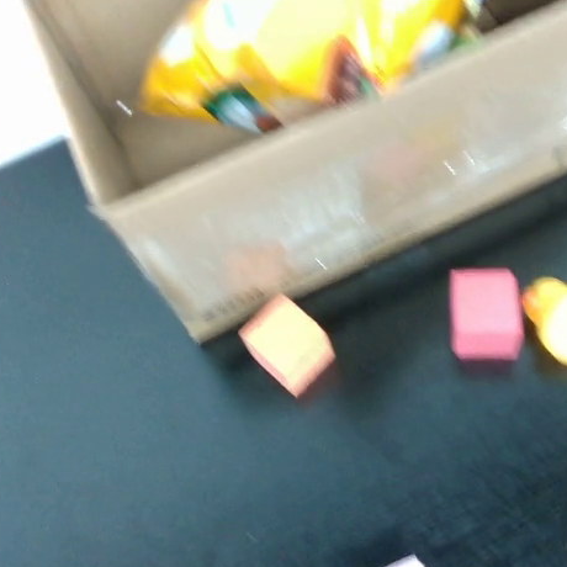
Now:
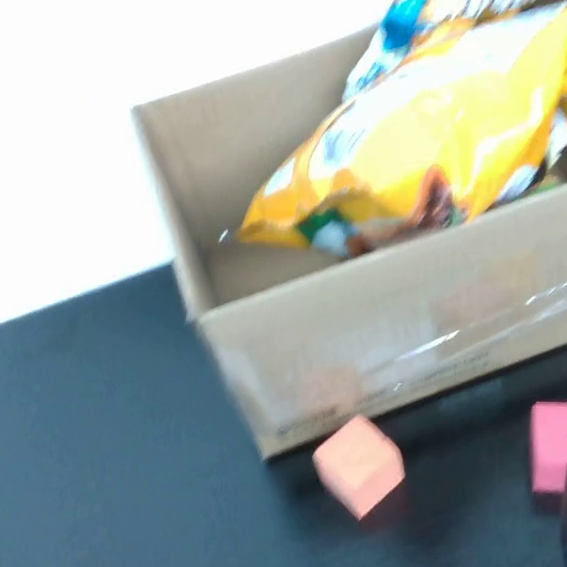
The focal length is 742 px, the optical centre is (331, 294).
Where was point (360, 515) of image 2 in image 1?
[296, 392]
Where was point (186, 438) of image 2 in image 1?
[113, 324]
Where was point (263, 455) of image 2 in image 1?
[195, 339]
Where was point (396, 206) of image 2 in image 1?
[300, 83]
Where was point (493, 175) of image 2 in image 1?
[405, 41]
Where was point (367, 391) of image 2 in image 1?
[294, 269]
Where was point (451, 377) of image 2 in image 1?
[376, 248]
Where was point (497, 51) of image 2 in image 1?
out of view
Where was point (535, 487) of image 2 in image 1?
[456, 354]
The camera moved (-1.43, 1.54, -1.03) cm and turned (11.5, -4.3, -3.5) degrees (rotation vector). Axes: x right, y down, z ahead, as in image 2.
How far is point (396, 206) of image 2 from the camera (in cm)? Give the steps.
Match in image 1: (300, 83)
Lens distortion: small
With the camera's turn undone = (300, 83) rotated by (-11.5, 4.3, 3.5) degrees = (364, 237)
Shift in x = 364 − 396 = -32 px
Pixels from centre = 364 − 331 = 33 px
Depth = (focal length × move right − pixels from centre × move ahead) / shift = (742 × (-1.43) − 33 × (-1.03)) / (-32) = (-1061.06 − (-33.99)) / (-32) = -1027.07 / (-32) = 32.1 cm
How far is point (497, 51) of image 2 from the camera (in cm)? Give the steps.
Match in image 1: out of view, so can't triangulate
Estimated depth ≈ 38.2 cm
